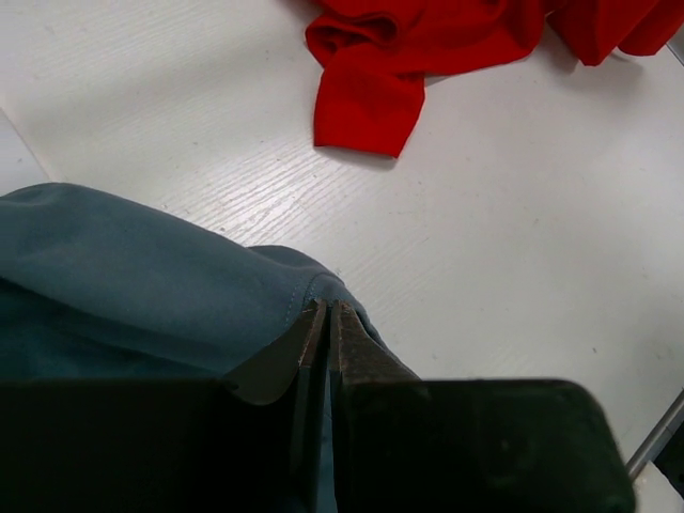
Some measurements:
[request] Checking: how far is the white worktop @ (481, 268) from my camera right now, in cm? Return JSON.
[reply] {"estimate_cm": 31.5}
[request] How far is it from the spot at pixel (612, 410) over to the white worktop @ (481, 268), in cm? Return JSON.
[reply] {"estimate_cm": 14.7}
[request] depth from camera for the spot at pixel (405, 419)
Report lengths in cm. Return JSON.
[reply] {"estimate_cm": 3.2}
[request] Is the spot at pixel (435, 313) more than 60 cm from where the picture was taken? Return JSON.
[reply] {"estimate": false}
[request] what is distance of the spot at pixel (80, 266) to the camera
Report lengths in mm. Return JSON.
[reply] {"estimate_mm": 185}
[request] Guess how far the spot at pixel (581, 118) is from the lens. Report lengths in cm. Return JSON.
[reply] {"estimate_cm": 37.8}
